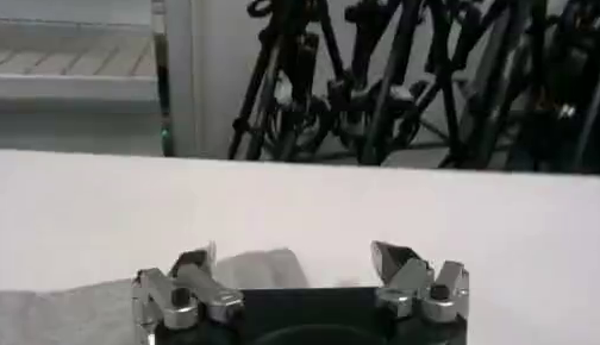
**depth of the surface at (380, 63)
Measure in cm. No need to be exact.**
About 94 centimeters

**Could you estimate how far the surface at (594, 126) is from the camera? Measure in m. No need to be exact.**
About 0.97 meters

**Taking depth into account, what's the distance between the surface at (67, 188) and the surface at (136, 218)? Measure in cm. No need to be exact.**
About 7 centimeters

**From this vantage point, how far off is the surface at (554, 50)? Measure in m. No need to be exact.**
About 0.89 meters

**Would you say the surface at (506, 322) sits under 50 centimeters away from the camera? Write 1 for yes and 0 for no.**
1

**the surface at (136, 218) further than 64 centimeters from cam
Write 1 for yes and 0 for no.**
0

